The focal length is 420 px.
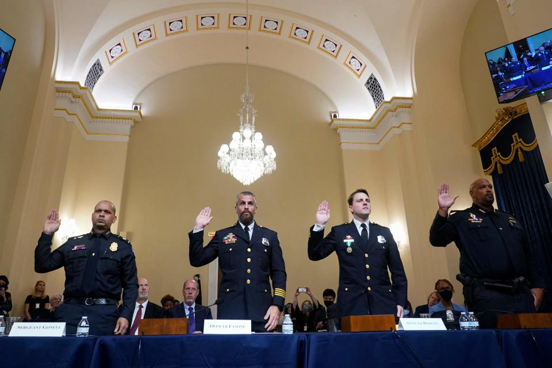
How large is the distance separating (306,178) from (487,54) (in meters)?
4.50

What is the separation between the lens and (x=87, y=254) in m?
2.85

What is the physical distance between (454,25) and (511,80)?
3.89m

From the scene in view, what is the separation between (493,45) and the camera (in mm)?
7035

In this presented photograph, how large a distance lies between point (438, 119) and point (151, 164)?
5.58m

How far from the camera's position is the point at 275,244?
3121 millimetres

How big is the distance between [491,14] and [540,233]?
3.82m

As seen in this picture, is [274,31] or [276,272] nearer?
[276,272]

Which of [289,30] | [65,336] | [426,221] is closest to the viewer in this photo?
[65,336]

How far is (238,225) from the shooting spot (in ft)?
10.3

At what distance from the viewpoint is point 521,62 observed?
14.0ft

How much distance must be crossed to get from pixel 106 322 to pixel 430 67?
24.0 feet

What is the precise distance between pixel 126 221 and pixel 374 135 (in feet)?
17.4

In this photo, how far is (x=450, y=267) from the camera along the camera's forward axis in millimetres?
6637

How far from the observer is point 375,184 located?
27.7ft

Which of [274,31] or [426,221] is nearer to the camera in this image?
[426,221]

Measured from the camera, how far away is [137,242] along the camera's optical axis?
25.4 feet

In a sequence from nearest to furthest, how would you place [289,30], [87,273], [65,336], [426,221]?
1. [65,336]
2. [87,273]
3. [426,221]
4. [289,30]

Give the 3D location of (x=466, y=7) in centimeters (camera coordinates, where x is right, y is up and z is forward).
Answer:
(342, 318, 748)

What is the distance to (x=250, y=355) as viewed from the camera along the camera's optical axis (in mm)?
1811

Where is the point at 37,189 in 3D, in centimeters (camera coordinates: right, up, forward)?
(-375, -9, 654)

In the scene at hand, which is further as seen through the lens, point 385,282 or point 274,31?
point 274,31

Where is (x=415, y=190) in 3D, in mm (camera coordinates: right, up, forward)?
(2477, -107, 7387)
